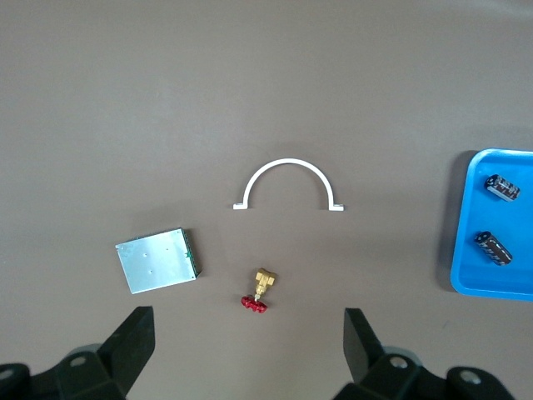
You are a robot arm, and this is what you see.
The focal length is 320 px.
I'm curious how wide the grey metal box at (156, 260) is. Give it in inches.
5.4
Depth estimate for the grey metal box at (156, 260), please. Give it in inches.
23.5
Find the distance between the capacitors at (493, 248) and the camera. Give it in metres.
0.562
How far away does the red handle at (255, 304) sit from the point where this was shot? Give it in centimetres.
60.1
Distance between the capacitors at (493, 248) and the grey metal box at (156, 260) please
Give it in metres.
0.605
